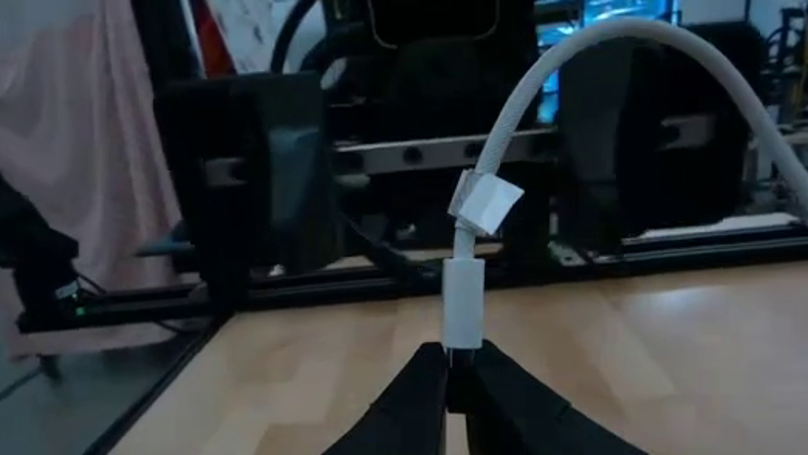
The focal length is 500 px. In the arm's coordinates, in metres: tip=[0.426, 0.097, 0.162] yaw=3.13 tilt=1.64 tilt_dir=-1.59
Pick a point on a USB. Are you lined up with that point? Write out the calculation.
USB: pixel (465, 291)
Where the gripper would land if it went straight down: (452, 361)
Offset right in the image ≈ 0.004 m
Offset up in the image ≈ -0.004 m
Image right, in the arm's axes = (cos(yaw), sin(yaw)) = (cos(3.13), sin(3.13)) = (-1.000, 0.012)
Image up, in the arm's axes = (-sin(yaw), cos(yaw)) = (-0.012, -1.000)
Move = offset right · image right + offset up · image up = 0.004 · (-1.000, 0.012) + (-0.004) · (-0.012, -1.000) = (-0.004, 0.004) m
New position = tip + move = (0.426, 0.097) + (-0.004, 0.004) = (0.422, 0.101) m
Length of the move = √((-0.004)² + 0.004²) = 0.006 m
Lined up (within 0.02 m)? 0.006 < 0.02, so yes
